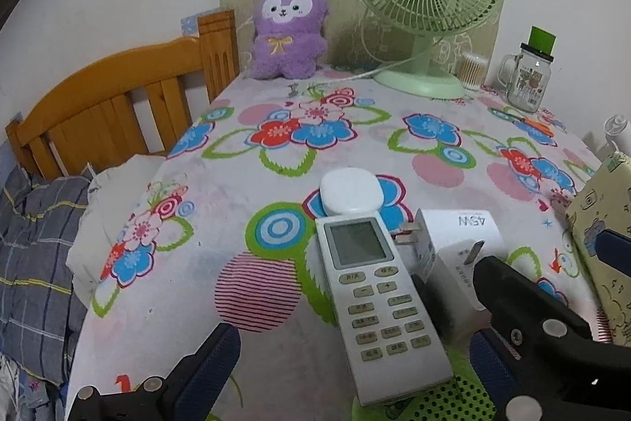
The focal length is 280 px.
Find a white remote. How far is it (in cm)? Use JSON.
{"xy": [396, 354], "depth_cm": 11.6}
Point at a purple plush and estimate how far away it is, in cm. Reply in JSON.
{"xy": [291, 12], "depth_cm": 33.5}
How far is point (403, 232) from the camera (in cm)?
19.8
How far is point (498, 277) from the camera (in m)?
0.085
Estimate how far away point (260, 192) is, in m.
0.220
